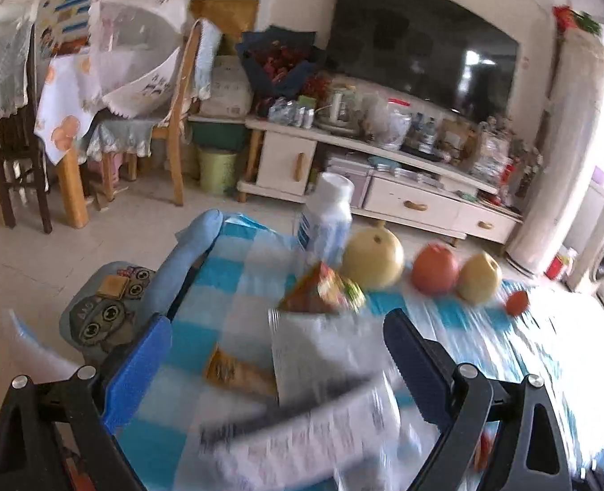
The z-distance from the camera to the spot at (418, 203) is 136.0cm.
Depth-wise, of the spot at (211, 8) and the spot at (62, 185), the nearer is the spot at (62, 185).
The spot at (457, 202) lies at roughly 135.2cm from the camera.
The spot at (481, 193) lies at roughly 139.6cm from the camera.
The segment joining the spot at (418, 203) and the spot at (237, 79) has a length of 113.9cm.
